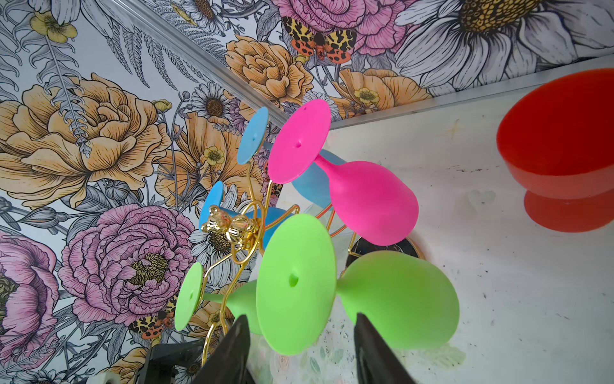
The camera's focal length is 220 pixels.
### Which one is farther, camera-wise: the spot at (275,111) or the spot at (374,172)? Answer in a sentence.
It would be the spot at (275,111).

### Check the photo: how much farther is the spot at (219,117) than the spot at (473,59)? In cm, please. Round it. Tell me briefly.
Approximately 34 cm.

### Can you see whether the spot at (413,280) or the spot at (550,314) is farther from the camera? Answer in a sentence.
That's the spot at (550,314).

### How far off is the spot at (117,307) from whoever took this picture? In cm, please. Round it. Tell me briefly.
61 cm or so.

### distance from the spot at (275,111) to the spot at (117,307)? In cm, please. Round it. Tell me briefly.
Estimated: 75 cm.

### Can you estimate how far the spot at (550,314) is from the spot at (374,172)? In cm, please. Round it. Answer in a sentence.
The distance is about 26 cm.

